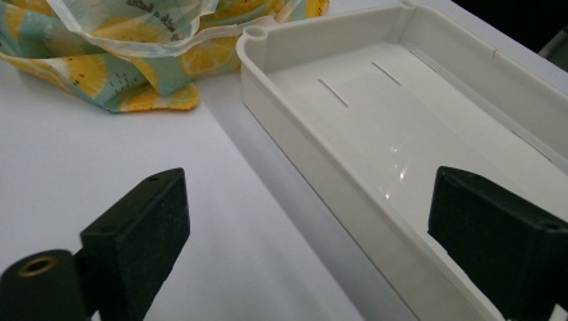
Say the depth of the spot at (379,242). Measure in cm. Round it. Answer in JSON.
Answer: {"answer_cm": 14}
Which is further into the scene, the spot at (469,109) or the spot at (339,254)? Answer in JSON.
Answer: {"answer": "spot at (469,109)"}
What distance separates the spot at (453,186) from the camera (cm)? Round it. Answer in JSON.
Answer: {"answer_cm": 8}
I'm checking: the spot at (260,250) further than 30 centimetres from the camera? Answer in JSON.
Answer: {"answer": false}
What distance is the spot at (204,237) from the camera at (cm)? Round it. Answer in JSON.
Answer: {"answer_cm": 14}
From this vantage point, how far off is the spot at (189,39) (cm)? Round it. Answer in JSON.
Answer: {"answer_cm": 16}
How long would a straight line from the spot at (260,250) to the spot at (204,237) be (cm)? Round it. Answer in JSON.
Answer: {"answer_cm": 3}
